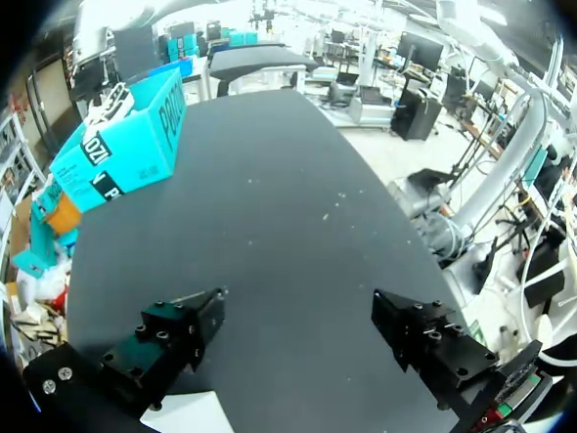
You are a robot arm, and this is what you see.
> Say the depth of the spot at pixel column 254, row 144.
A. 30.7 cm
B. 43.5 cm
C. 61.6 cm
B.
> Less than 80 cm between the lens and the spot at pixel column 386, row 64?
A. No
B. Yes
A.
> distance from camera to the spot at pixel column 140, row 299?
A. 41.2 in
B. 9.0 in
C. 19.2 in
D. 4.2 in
B.
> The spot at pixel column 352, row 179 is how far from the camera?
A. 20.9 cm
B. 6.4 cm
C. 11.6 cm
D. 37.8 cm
D.
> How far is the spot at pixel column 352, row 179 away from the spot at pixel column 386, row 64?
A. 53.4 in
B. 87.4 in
B.
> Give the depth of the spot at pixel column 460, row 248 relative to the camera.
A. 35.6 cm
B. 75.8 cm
B.
